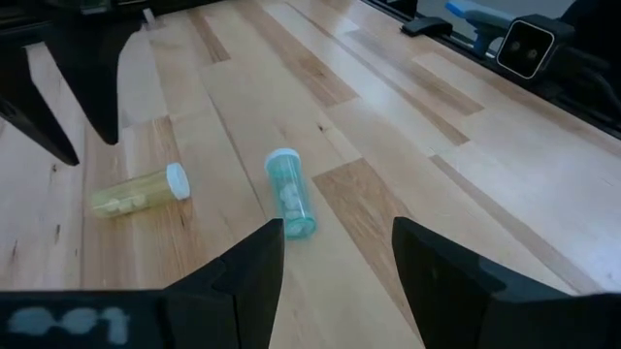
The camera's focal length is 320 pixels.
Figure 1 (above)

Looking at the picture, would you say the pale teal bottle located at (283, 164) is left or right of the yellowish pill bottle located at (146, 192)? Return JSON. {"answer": "right"}
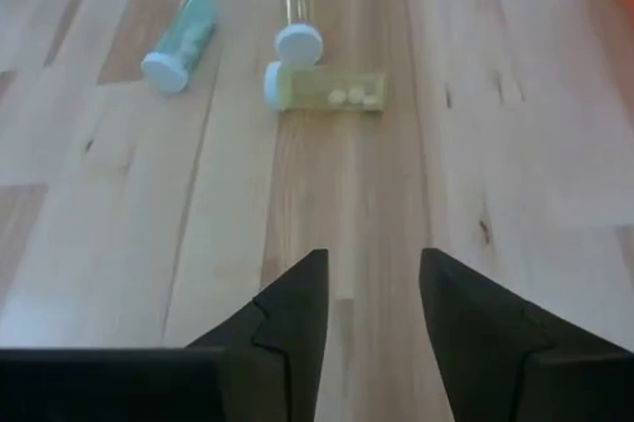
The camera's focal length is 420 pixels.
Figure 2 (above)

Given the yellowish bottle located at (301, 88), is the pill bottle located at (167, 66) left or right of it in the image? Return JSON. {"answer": "left"}
